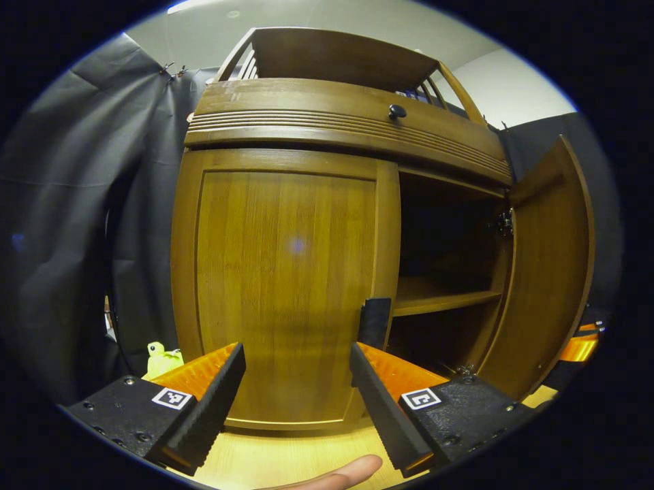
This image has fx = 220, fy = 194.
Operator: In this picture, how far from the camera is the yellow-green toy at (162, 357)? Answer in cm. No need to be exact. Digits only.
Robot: 28
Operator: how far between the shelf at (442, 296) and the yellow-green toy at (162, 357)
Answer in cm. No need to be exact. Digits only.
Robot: 54
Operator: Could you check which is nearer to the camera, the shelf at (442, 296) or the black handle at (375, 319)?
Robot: black handle
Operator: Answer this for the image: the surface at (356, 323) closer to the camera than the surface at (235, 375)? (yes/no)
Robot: no
